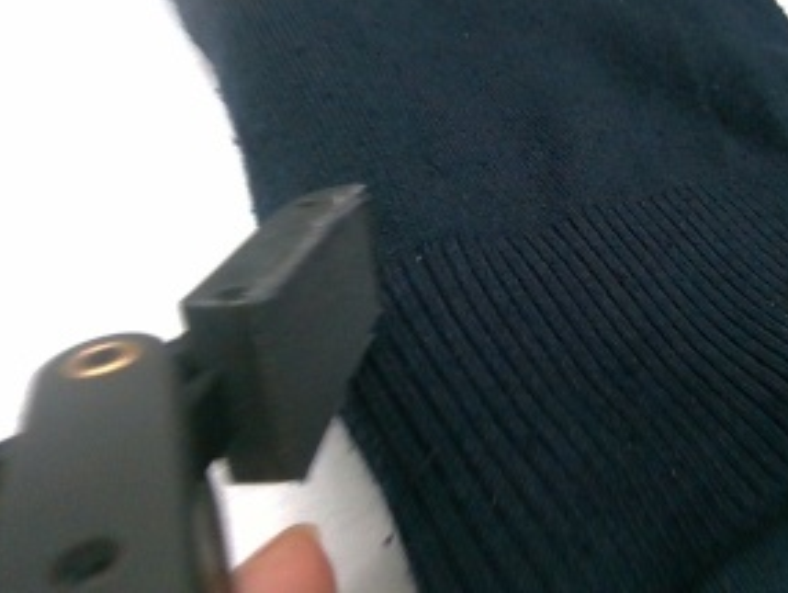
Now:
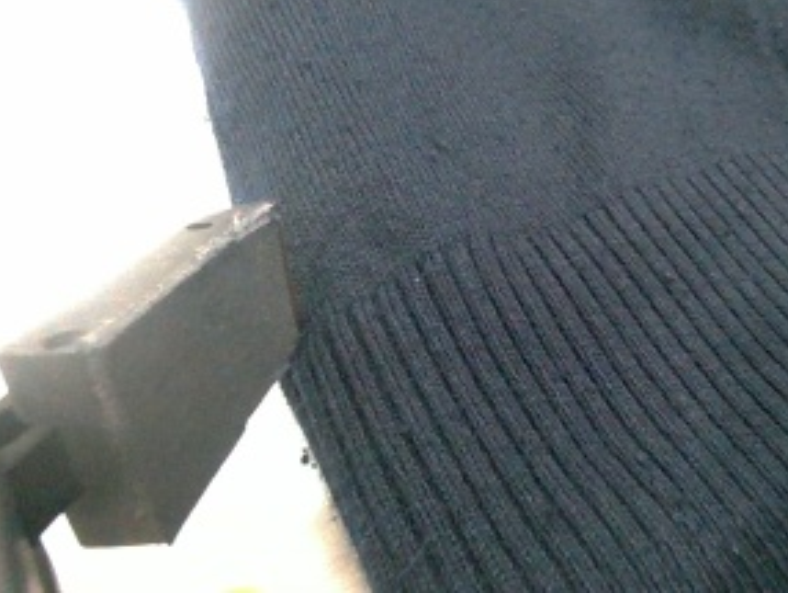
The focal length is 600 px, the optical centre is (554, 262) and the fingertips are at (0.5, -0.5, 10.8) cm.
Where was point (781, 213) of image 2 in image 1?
[714, 232]
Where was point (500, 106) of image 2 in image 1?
[482, 140]
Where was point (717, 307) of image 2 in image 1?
[662, 299]
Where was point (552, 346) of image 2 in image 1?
[528, 316]
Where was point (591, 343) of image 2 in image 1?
[559, 317]
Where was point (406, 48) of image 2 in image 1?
[406, 91]
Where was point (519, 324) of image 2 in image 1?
[501, 298]
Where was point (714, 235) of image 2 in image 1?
[660, 246]
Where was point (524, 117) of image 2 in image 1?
[503, 150]
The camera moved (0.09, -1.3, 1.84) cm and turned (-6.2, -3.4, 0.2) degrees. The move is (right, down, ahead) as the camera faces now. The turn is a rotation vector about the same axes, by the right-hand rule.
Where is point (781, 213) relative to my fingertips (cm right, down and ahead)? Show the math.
Same point in image 1: (714, 232)
Lens distortion: small
With the camera's turn undone = (714, 232) rotated by (6.2, 3.4, -0.2) degrees = (755, 164)
Disparity in y = 164 - 213 = -49 px
Pixels from centre = 164 - 262 = -98 px
Depth = (focal length * move down - pixels from centre * move ahead) / disparity = (600 * (-1.3) - (-98) * 1.84) / (-49) = (-780 - (-180.32)) / (-49) = -599.68 / (-49) = 12.2 cm
Right of the camera = (x - centre x) * depth / focal length = (781 - 554) * 12.2 / 600 = 4.6 cm
Down from the camera = (y - centre y) * depth / focal length = (213 - 262) * 12.2 / 600 = -1.0 cm
Offset = (right, down, depth) - fingertips = (4.6, -1.0, 12.2) - (0.5, -0.5, 10.8) = (4.1, -0.5, 1.4) cm
Between the fingers? no
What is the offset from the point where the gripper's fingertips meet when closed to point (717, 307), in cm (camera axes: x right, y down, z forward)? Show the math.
Same point in image 1: (662, 299)
Lens distortion: small
With the camera's turn undone = (662, 299) rotated by (6.2, 3.4, -0.2) degrees = (699, 234)
Disparity in y = 234 - 307 = -73 px
Pixels from centre = 234 - 262 = -28 px
Depth = (focal length * move down - pixels from centre * move ahead) / disparity = (600 * (-1.3) - (-28) * 1.84) / (-73) = (-780 - (-51.52)) / (-73) = -728.48 / (-73) = 10.0 cm
Right of the camera = (x - centre x) * depth / focal length = (717 - 554) * 10.0 / 600 = 2.7 cm
Down from the camera = (y - centre y) * depth / focal length = (307 - 262) * 10.0 / 600 = 0.8 cm
Offset = (right, down, depth) - fingertips = (2.7, 0.8, 10.0) - (0.5, -0.5, 10.8) = (2.2, 1.3, -0.8) cm
Between the fingers? maybe
